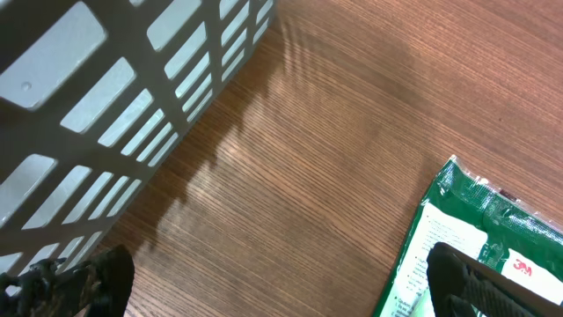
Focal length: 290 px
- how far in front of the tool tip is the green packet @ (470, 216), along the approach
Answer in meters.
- around 0.116 m
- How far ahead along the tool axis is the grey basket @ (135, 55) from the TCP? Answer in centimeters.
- around 3.5 cm
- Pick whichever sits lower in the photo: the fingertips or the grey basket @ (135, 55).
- the fingertips
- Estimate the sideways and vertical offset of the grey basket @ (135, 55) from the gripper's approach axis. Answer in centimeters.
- left by 5.1 cm and up by 6.1 cm
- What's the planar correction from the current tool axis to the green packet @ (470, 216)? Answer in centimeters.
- right by 15.2 cm and down by 7.0 cm
